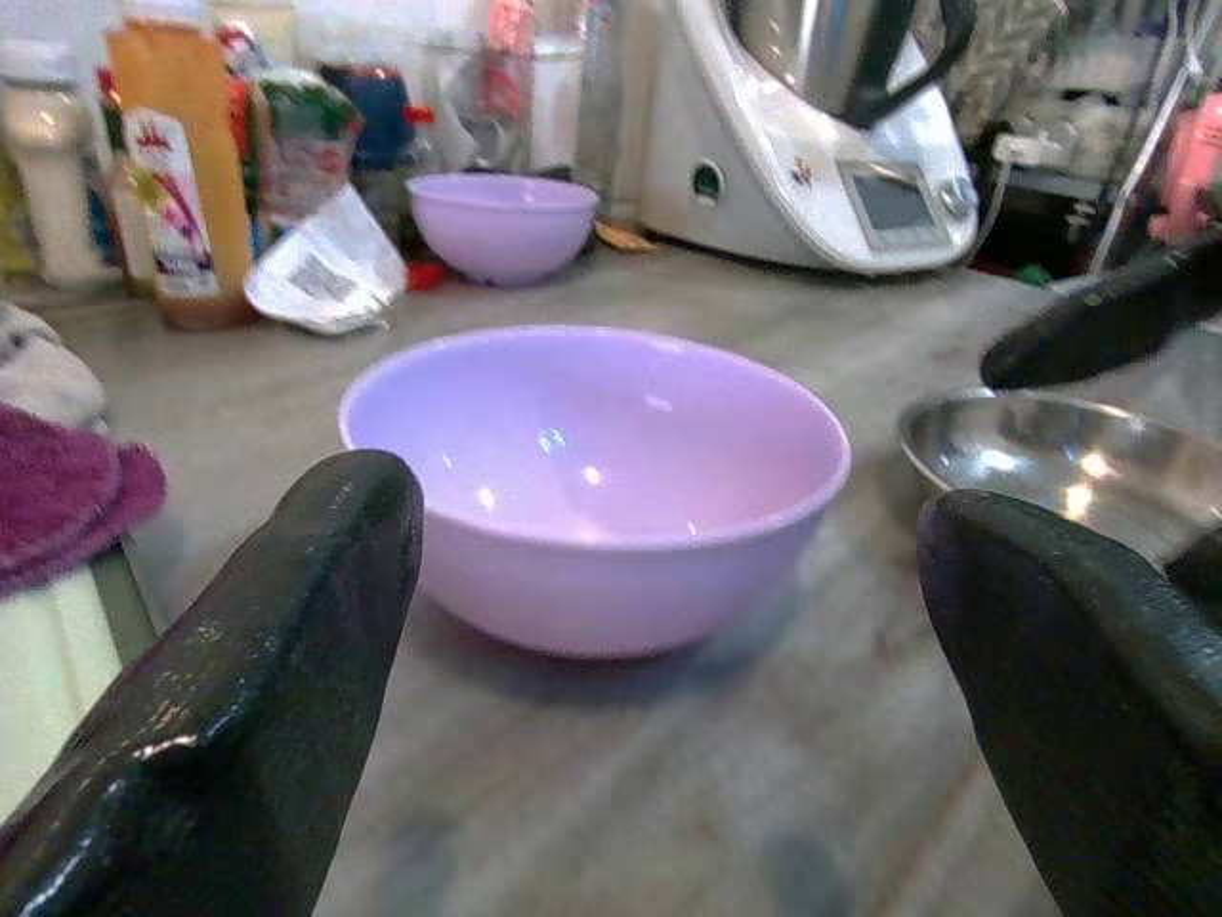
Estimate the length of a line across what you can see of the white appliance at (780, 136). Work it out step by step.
Physical span ≈ 31.8 cm
Edges: (652, 112), (969, 173)
Span in pixels = sqrt((969 - 652)^2 + (173 - 112)^2) = 323 px
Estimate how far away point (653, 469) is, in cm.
27.6
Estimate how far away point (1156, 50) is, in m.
0.883
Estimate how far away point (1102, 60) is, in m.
0.905
